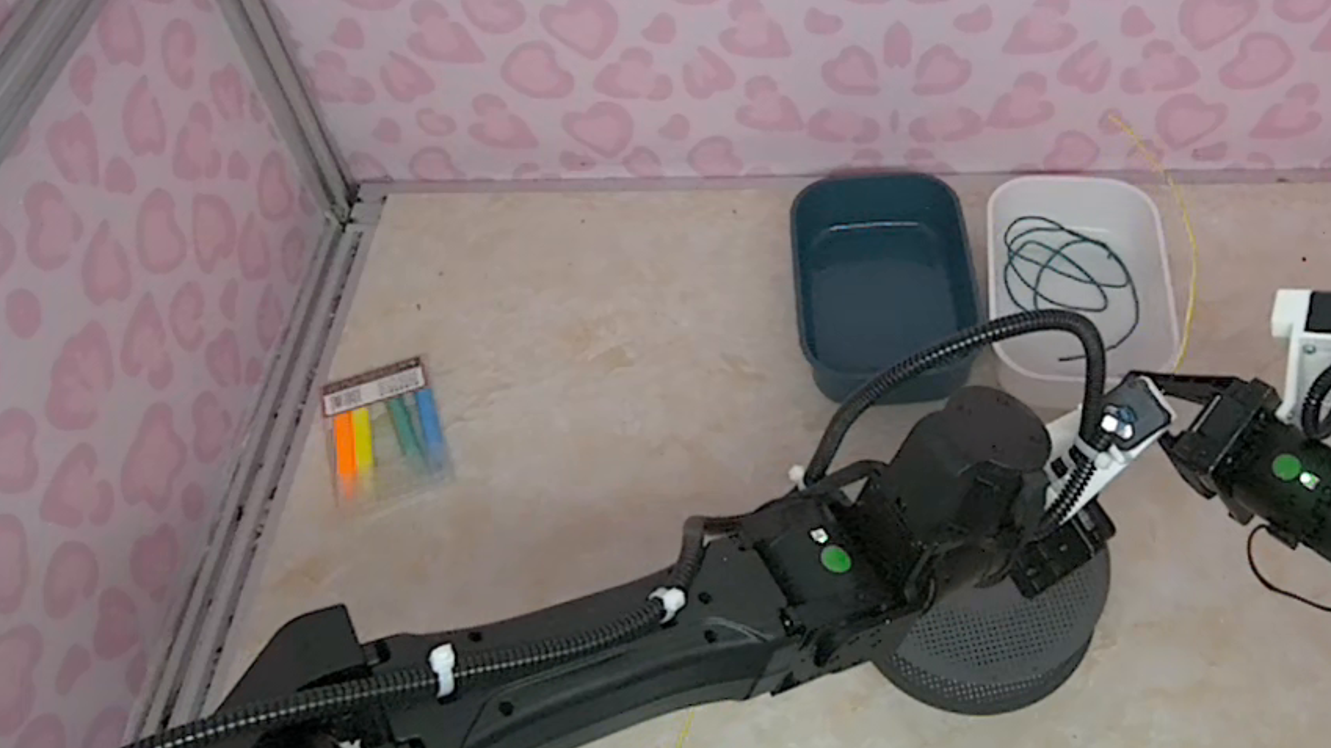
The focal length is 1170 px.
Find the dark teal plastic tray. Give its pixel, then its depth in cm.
(889, 261), 117.1 cm
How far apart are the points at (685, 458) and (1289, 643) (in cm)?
51.5
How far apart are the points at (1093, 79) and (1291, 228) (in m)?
0.257
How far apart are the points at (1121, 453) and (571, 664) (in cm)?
30.5
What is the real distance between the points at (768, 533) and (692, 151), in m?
0.735
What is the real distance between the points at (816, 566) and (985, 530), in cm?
8.8
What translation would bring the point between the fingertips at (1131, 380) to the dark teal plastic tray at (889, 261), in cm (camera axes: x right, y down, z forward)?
-14.1, -8.6, 40.1
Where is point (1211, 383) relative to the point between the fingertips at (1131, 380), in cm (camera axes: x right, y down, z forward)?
3.8, -0.2, -4.7
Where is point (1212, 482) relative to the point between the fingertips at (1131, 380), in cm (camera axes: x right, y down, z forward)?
2.3, 5.1, -9.6
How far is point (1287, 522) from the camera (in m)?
0.667
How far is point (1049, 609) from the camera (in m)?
0.861
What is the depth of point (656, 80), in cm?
116.8
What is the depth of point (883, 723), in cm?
88.1
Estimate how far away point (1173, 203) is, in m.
1.216
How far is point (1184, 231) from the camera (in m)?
1.196
